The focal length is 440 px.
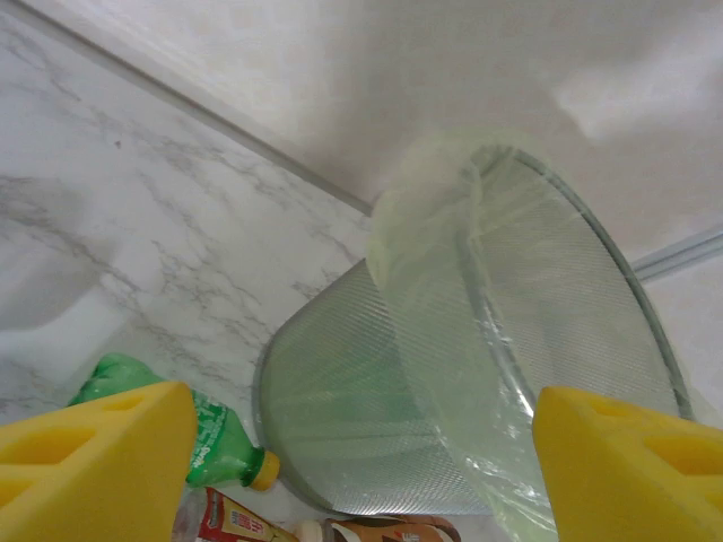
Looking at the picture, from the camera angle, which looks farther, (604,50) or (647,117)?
(647,117)

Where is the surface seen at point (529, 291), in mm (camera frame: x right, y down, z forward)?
(166, 22, 432)

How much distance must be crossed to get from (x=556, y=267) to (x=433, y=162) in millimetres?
214

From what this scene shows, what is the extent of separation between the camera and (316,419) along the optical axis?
33.3 centimetres

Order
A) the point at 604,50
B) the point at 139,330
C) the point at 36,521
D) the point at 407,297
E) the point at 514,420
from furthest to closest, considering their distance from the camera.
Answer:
the point at 604,50 → the point at 139,330 → the point at 407,297 → the point at 514,420 → the point at 36,521

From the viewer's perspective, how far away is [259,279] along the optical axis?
48.3 cm

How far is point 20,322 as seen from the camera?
0.326 meters

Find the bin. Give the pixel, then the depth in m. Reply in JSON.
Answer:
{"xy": [475, 339], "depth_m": 0.211}

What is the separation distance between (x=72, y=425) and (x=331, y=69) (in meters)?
0.505

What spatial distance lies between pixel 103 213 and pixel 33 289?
0.093m

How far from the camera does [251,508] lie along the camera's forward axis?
14.56 inches

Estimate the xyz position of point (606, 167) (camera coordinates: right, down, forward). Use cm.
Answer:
(34.5, -14.2, 61.4)

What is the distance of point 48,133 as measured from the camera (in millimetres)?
402

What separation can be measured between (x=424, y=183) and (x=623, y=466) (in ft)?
0.696

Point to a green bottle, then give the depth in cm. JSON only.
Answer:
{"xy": [215, 435], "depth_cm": 31.9}

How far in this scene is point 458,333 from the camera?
0.720ft

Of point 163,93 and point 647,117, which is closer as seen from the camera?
point 163,93

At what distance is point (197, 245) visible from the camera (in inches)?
17.74

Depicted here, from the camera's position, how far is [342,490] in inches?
13.74
